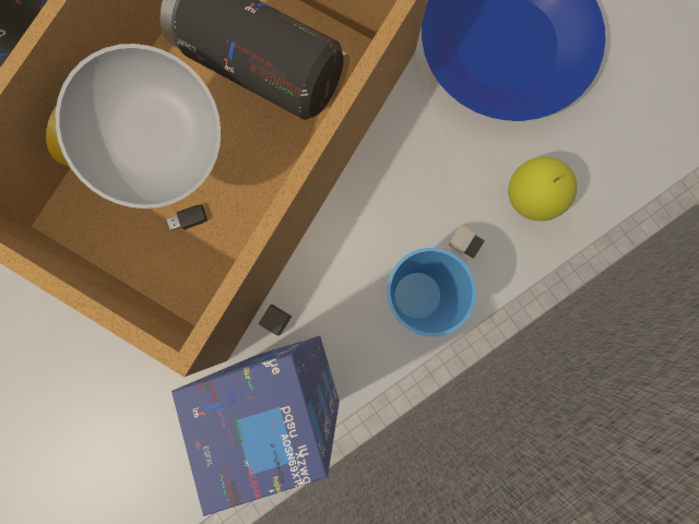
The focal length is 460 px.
Along the camera's viewing axis, the bowl near (138, 126) is 39.8 cm out.
Along the camera's viewing axis, the jar near (258, 50) is 37.1 cm out.
Along the camera's viewing axis, the box near (259, 425) is 24.7 cm out.
